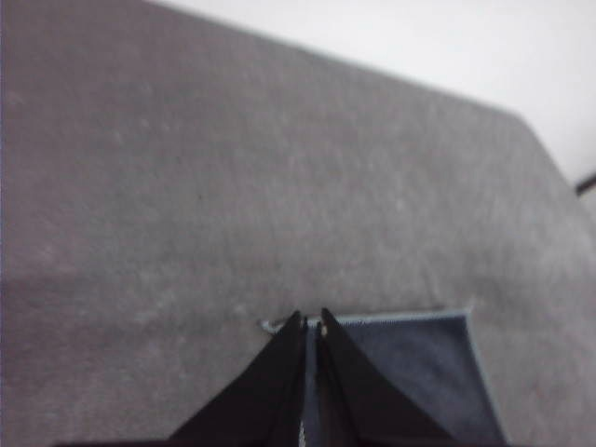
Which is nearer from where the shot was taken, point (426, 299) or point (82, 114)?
point (82, 114)

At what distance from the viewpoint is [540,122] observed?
3.262 ft

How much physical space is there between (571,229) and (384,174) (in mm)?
449

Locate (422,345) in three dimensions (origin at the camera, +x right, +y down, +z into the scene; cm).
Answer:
(11.4, 12.4, 43.0)

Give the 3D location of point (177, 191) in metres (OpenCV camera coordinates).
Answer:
(-0.119, -0.028, 0.380)

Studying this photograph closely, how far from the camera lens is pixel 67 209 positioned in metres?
0.320

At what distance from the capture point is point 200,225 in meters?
0.373

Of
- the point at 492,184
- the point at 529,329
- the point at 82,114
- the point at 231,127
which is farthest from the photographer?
the point at 492,184

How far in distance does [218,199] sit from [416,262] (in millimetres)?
248

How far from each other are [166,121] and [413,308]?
322 millimetres

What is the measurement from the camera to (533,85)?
0.882 m

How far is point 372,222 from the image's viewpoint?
0.501 metres

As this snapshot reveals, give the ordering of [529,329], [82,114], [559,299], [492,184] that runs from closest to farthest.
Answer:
1. [82,114]
2. [529,329]
3. [559,299]
4. [492,184]

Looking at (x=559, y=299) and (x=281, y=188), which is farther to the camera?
(x=559, y=299)

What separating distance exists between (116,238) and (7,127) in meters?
0.122

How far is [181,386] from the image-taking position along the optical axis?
0.968ft

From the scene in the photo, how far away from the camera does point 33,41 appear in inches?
15.17

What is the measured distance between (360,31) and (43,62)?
44.0cm

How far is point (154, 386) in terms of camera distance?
0.286m

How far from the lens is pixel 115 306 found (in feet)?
0.987

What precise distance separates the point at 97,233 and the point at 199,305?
0.095m

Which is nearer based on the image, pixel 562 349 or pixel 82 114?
pixel 82 114

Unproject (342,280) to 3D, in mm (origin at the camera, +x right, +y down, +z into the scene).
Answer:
(32, 59, 426)
